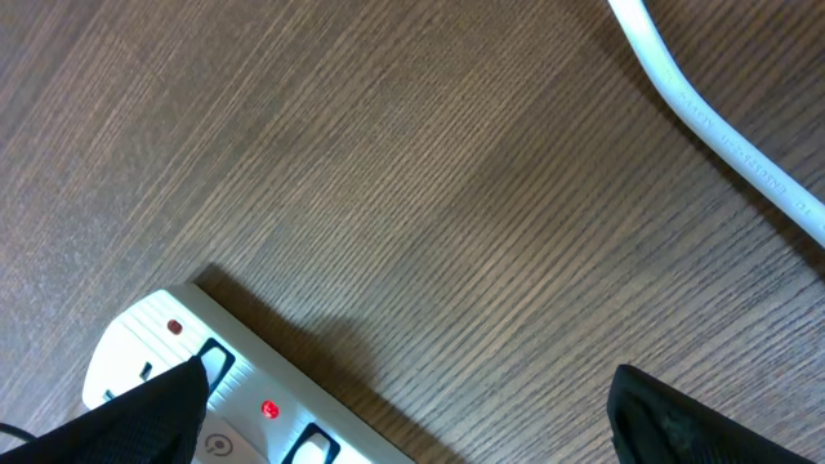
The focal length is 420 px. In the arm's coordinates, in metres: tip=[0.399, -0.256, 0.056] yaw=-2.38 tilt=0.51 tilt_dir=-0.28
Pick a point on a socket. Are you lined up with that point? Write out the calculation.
Socket: at (246, 388)
Where the gripper would land: (455, 325)
Gap right in the picture ≈ -0.078 m
Gap up in the picture ≈ -0.025 m
Picture right, in the arm's axes = (cos(yaw), sin(yaw)) = (cos(-2.38), sin(-2.38)) = (-0.724, -0.690)
Picture up, in the arm's axes = (-sin(yaw), cos(yaw)) = (0.690, -0.724)
Move = gap right × picture right + gap up × picture up = -0.078 × (-0.724, -0.690) + (-0.025) × (0.690, -0.724) = (0.039, 0.072) m
Target = tip + move = (0.399, -0.256) + (0.039, 0.072) = (0.438, -0.184) m
Distance to move = √(0.039² + 0.072²) = 0.082 m
Lined up (within 0.02 m)? 0.082 ≥ 0.02, so no
